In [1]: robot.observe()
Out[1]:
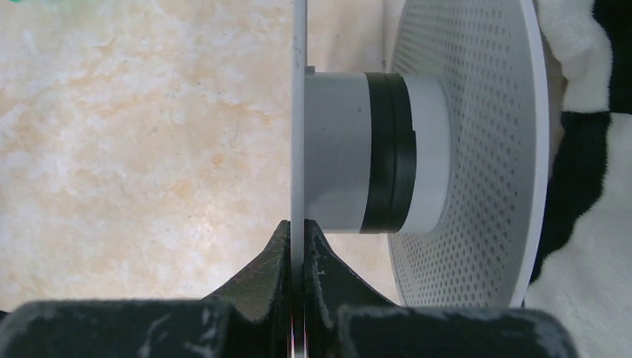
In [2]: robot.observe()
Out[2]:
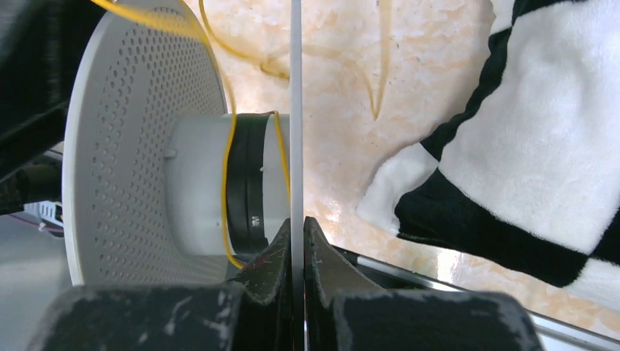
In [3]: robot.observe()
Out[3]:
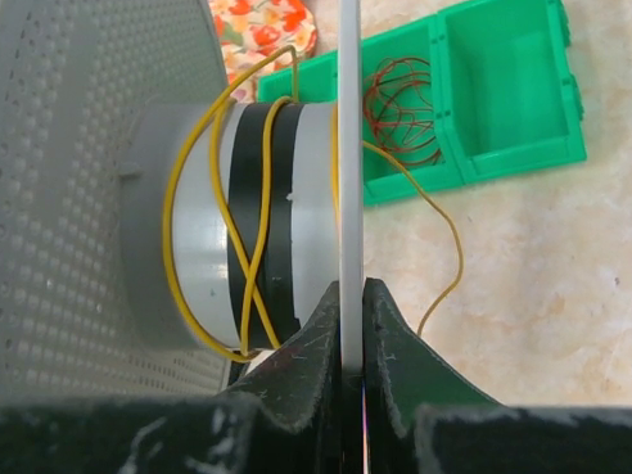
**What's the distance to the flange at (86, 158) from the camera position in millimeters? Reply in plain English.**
The depth of the flange at (86, 158) is 141 millimeters.

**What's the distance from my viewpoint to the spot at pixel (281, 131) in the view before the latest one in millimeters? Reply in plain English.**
The spot at pixel (281, 131) in the view before the latest one appears at a camera distance of 151 millimeters.

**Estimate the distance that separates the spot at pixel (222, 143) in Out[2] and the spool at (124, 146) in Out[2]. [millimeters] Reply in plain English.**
The spot at pixel (222, 143) in Out[2] and the spool at (124, 146) in Out[2] are 43 millimeters apart.

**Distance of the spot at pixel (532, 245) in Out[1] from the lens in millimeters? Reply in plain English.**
From where the picture was taken, the spot at pixel (532, 245) in Out[1] is about 106 millimeters away.

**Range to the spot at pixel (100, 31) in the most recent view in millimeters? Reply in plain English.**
The spot at pixel (100, 31) in the most recent view appears at a camera distance of 146 millimeters.

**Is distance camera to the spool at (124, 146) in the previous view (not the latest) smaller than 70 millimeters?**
no

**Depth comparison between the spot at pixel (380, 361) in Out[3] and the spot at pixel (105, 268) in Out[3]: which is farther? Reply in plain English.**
Out of the spot at pixel (380, 361) in Out[3] and the spot at pixel (105, 268) in Out[3], the one further from the camera is the spot at pixel (105, 268) in Out[3].

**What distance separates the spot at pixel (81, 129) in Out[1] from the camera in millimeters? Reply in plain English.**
The depth at the spot at pixel (81, 129) in Out[1] is 376 millimeters.

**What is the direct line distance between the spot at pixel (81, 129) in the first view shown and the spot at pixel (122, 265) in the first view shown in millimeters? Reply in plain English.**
The distance of the spot at pixel (81, 129) in the first view shown from the spot at pixel (122, 265) in the first view shown is about 147 millimeters.

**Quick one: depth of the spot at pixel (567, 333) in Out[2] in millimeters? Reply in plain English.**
The distance from the camera to the spot at pixel (567, 333) in Out[2] is 349 millimeters.

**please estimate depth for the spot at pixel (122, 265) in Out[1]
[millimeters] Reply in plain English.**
The range from the camera to the spot at pixel (122, 265) in Out[1] is 389 millimeters.

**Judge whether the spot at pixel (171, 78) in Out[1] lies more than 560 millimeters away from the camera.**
no

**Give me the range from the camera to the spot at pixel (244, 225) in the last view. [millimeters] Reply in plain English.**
The depth of the spot at pixel (244, 225) in the last view is 163 millimeters.

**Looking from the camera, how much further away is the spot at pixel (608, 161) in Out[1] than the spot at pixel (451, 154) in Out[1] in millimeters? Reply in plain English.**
From the camera, the spot at pixel (608, 161) in Out[1] is more distant than the spot at pixel (451, 154) in Out[1] by 65 millimeters.

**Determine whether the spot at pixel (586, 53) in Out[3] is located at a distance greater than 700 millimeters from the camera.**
no

